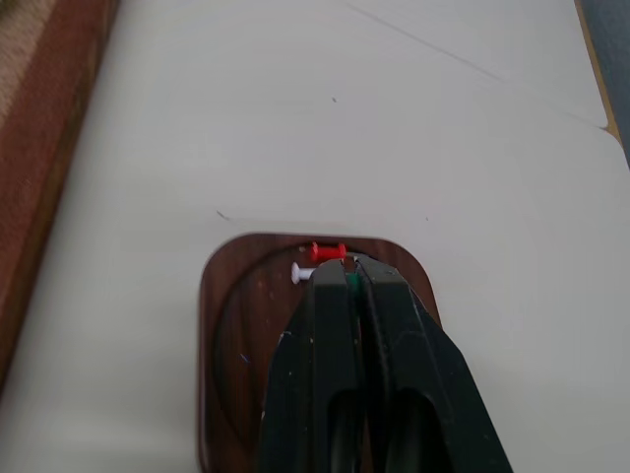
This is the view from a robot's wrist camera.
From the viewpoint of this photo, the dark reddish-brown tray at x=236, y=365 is 4.7 in away.
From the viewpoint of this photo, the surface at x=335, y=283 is 3.1 in away.
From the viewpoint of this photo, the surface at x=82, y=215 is 5.2 in away.
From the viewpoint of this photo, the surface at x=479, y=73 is 10.8 in away.
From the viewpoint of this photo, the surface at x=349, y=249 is 6.0 in away.
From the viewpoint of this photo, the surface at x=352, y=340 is 2.5 in away.
